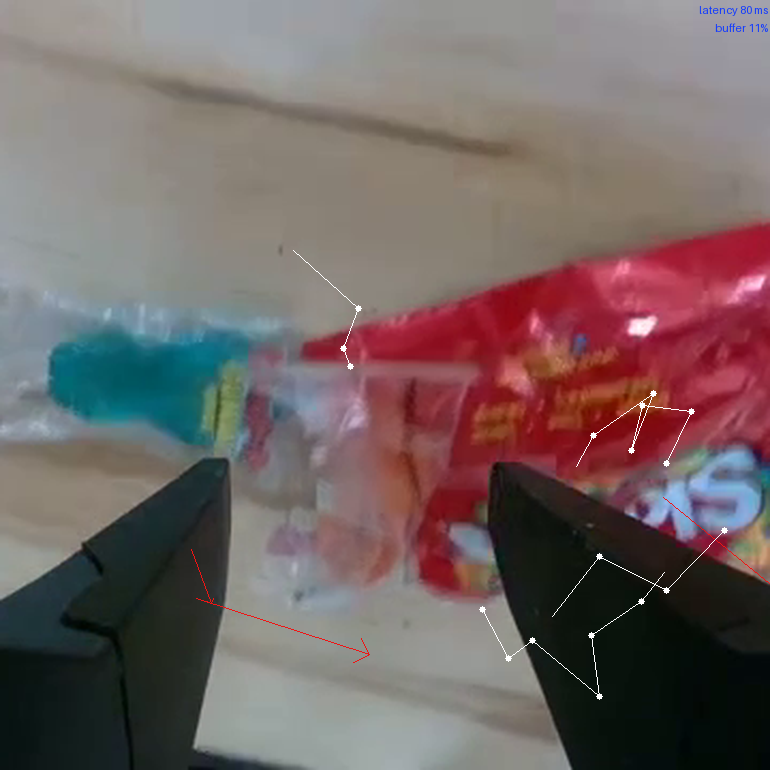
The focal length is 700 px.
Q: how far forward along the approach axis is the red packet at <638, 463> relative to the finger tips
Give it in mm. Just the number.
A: 10
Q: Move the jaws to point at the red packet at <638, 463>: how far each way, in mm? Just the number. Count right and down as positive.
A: 45, -1
